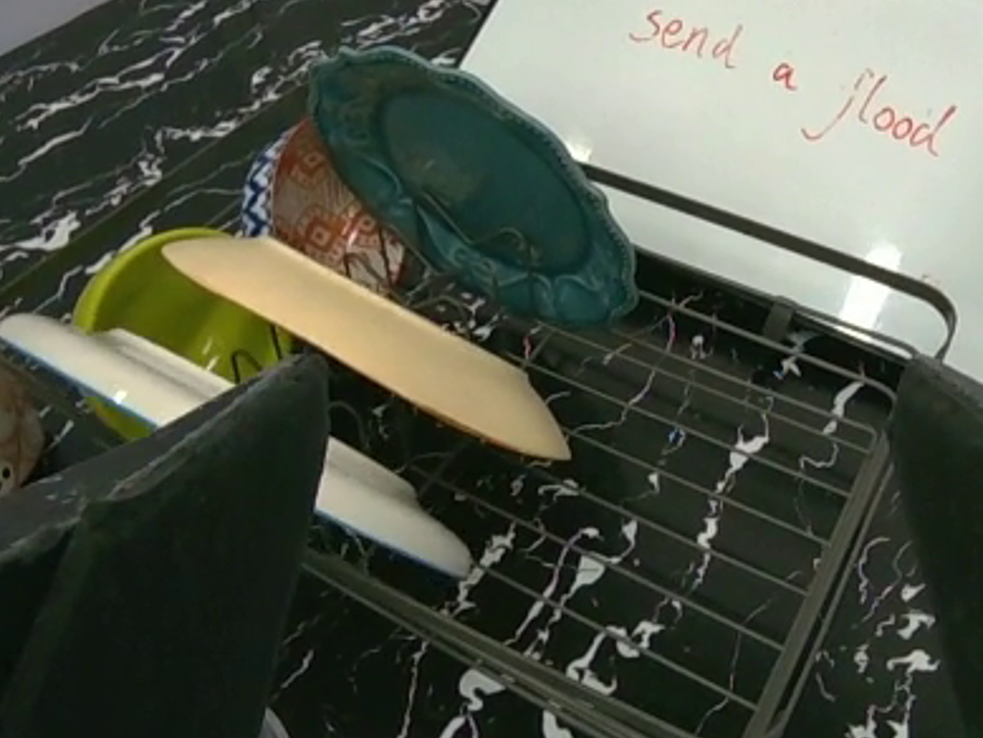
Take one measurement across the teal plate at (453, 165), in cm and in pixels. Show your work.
True size ≈ 19.6 cm
Edges: (329, 59), (624, 313)
Size in pixels = sqrt((624 - 329)^2 + (313 - 59)^2) = 389 px
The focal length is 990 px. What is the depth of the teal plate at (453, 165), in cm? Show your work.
Depth = focal length * true size / size in pixels = 990 * 19.6 / 389 = 49.9 cm
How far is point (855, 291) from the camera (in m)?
0.578
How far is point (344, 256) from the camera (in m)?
0.594
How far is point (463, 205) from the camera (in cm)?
56.1
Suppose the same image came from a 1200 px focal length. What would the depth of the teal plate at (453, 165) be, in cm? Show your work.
Depth = focal length * true size / size in pixels = 1200 * 19.6 / 389 = 60.5 cm
